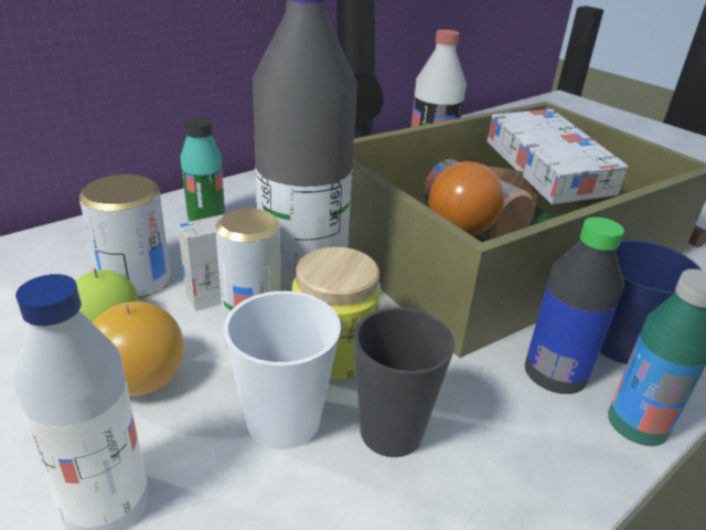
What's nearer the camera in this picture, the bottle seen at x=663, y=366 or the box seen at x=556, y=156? The bottle
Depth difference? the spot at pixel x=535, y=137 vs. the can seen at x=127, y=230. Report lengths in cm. Roughly 14.5 centimeters
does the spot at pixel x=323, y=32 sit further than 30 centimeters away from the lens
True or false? True
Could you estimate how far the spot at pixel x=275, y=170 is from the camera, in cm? Roughly 50.4 centimeters
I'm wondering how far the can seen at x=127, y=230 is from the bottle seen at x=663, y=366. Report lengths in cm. Roughly 47.8 centimeters
